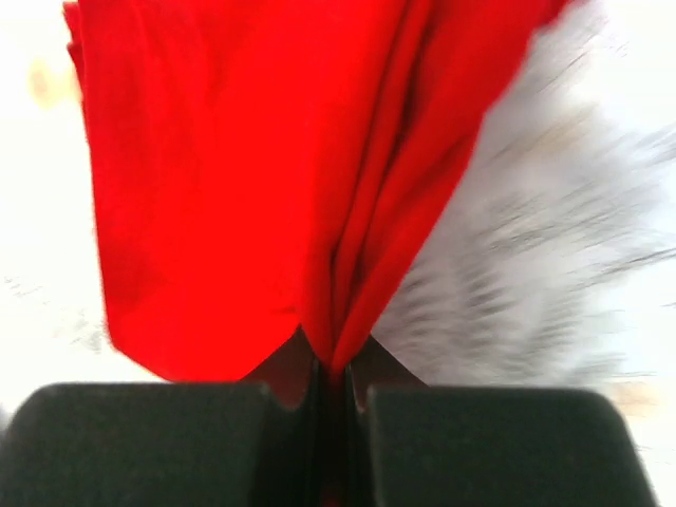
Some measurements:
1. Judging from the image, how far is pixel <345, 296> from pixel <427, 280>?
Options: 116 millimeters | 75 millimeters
75 millimeters
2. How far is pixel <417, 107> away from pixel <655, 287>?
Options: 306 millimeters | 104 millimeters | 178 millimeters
104 millimeters
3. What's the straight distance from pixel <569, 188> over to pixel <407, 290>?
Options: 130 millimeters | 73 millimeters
73 millimeters
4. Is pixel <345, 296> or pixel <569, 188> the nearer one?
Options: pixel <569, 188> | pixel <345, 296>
pixel <345, 296>
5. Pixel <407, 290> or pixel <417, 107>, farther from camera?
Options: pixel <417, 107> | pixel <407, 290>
pixel <407, 290>
